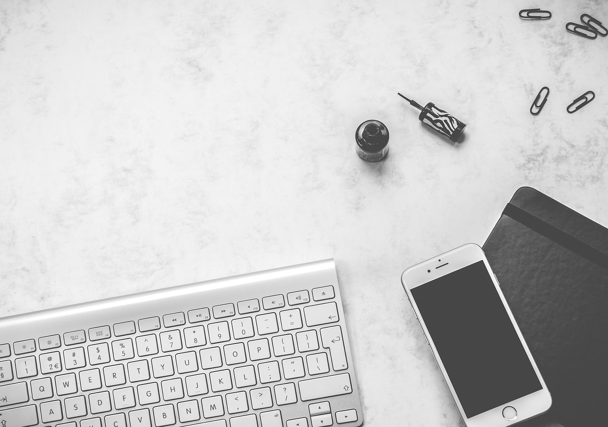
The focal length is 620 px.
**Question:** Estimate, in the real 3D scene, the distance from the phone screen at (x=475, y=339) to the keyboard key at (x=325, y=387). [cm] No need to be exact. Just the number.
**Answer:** 12

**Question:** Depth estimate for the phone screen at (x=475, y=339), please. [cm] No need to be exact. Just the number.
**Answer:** 48

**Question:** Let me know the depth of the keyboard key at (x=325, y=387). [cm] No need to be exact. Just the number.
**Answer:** 47

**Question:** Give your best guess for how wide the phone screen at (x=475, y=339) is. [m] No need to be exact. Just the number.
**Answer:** 0.06

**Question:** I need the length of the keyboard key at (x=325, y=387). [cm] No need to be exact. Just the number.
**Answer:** 4

